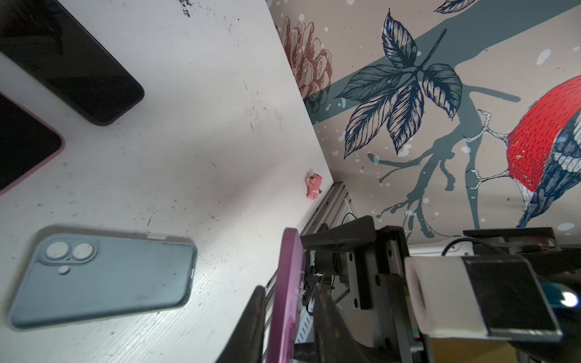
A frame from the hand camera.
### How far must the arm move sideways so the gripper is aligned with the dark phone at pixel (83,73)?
left 223 millimeters

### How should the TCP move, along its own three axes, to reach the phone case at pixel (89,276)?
left 200 millimeters, then down 89 millimeters, then forward 83 millimeters

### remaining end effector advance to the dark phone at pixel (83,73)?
about 189 millimeters

